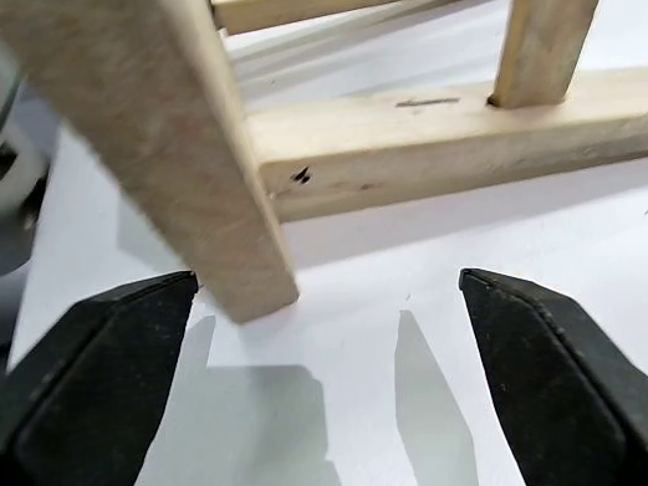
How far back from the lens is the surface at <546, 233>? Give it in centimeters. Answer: 14.7 cm.
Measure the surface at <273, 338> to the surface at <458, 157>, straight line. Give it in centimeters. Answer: 9.5 cm.
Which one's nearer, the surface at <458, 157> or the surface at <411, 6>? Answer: The surface at <458, 157>.
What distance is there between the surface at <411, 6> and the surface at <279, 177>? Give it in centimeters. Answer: 18.7 cm.
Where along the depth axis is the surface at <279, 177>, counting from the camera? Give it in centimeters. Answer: 13.3 cm.
